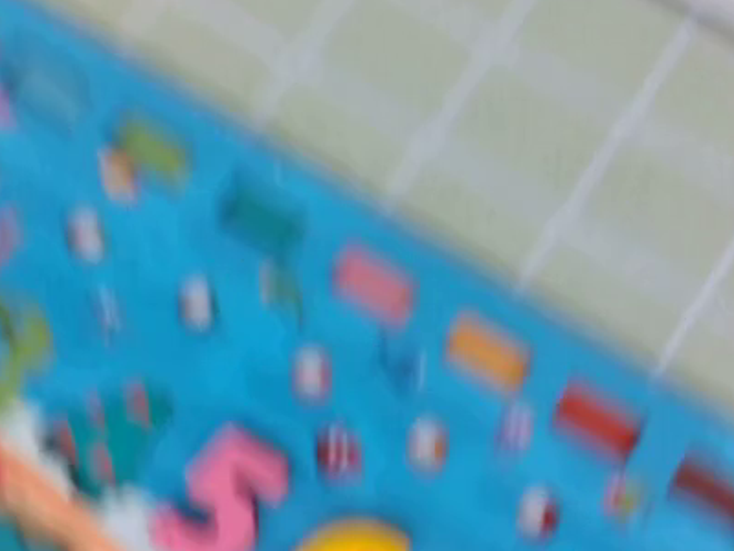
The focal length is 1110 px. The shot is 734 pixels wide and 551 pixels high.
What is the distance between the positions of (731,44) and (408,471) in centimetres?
15.9

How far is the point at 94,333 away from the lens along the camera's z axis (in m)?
0.307

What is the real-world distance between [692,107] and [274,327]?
0.456ft

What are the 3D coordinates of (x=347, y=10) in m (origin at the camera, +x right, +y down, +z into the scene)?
(-0.006, -0.079, 0.334)

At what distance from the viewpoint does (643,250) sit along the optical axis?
32.4 cm

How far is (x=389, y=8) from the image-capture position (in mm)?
335

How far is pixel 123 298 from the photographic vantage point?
310 millimetres

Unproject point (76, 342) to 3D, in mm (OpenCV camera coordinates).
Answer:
(-81, 19, 307)

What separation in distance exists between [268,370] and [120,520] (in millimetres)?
58

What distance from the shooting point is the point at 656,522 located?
30.6 cm

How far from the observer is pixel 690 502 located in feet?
1.014

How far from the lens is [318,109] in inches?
12.84

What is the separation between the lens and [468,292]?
31.7 cm

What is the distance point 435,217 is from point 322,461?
77mm

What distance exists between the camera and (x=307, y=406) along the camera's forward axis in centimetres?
30.8

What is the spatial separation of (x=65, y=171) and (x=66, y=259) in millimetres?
26

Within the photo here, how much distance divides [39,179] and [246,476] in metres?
0.104

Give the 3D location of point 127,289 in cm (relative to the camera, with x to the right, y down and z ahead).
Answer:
(-6.8, 0.4, 31.1)
